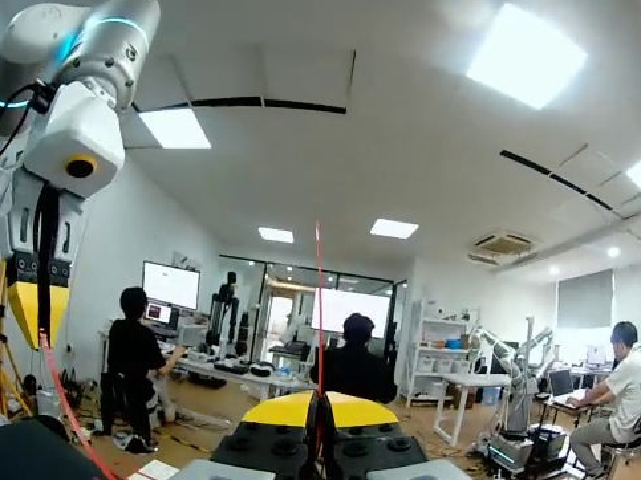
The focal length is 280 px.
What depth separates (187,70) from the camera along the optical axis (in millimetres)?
1529

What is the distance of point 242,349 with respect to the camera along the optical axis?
4.125m

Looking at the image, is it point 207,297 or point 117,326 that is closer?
point 117,326

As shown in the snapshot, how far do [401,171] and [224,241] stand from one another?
4.037m

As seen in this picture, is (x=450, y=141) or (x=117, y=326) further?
(x=450, y=141)

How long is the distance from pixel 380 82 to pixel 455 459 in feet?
10.348

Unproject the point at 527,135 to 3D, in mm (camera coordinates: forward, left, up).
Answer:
(1541, -1506, 822)

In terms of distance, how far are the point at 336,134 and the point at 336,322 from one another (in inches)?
59.91

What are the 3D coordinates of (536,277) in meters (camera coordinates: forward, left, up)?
(4.357, -4.354, -0.613)

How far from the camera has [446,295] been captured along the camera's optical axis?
4.622 metres

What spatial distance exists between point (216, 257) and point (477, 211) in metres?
4.784

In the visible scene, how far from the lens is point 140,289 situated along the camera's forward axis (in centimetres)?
164.6

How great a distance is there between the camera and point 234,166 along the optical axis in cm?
285.8

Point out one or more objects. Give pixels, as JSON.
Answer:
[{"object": "band", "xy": [319, 301]}]

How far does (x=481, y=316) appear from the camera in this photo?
14.555ft

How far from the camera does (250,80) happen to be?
165.0cm

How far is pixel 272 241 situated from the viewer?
5197 millimetres

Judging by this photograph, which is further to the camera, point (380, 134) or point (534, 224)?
point (534, 224)
